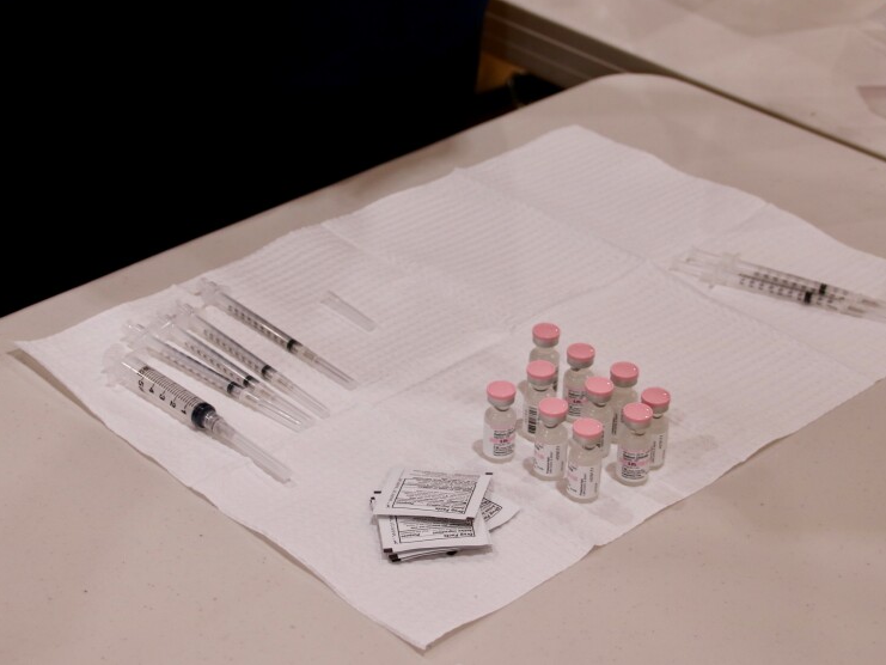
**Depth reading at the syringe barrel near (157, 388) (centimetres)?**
Roughly 84.1 cm

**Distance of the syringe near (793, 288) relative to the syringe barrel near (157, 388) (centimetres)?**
Roughly 32.2 cm

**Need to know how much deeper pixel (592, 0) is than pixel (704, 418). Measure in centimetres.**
Roughly 38.2 cm

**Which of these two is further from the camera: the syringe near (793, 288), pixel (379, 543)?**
The syringe near (793, 288)

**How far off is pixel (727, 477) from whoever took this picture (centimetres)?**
Roughly 81.3 cm

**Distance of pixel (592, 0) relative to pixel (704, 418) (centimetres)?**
Roughly 45.9 cm

